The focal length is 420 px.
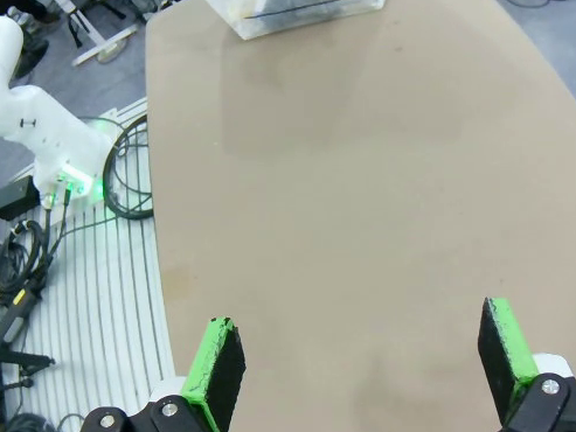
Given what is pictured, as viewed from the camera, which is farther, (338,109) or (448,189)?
(338,109)

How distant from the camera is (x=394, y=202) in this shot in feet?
1.589

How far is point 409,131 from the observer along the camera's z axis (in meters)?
0.514

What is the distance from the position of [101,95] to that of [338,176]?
76.59 inches

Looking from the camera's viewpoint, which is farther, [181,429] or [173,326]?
[173,326]

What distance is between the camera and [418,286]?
1.443 ft

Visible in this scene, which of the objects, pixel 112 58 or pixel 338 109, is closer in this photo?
pixel 338 109

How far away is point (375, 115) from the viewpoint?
538 millimetres

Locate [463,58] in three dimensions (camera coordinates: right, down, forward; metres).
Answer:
(0.242, -0.221, 0.532)

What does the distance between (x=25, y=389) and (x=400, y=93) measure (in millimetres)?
883

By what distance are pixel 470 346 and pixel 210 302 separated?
0.303m

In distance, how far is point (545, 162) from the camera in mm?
444

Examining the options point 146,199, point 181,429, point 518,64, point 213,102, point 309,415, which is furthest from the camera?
point 146,199

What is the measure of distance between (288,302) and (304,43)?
1.300 feet

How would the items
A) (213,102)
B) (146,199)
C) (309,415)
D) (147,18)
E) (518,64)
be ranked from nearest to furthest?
(309,415) → (518,64) → (213,102) → (146,199) → (147,18)

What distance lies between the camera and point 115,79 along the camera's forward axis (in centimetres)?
206.2

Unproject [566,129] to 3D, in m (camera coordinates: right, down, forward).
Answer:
(0.349, -0.112, 0.450)

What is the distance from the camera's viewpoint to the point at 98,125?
91.9cm

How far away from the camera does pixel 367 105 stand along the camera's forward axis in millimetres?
547

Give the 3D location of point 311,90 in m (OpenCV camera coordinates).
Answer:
(0.032, -0.177, 0.584)

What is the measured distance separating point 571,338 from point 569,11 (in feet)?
5.796

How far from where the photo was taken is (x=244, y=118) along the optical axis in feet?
1.970

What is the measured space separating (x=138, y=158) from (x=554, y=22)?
5.627 feet
